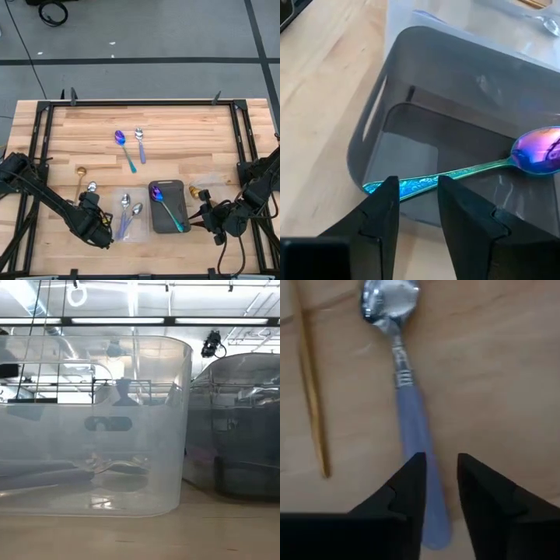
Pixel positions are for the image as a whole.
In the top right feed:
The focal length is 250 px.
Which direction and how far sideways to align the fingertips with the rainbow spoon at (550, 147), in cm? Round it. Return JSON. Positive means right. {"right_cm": 12}
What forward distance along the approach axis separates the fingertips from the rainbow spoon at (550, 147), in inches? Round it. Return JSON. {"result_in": 4}
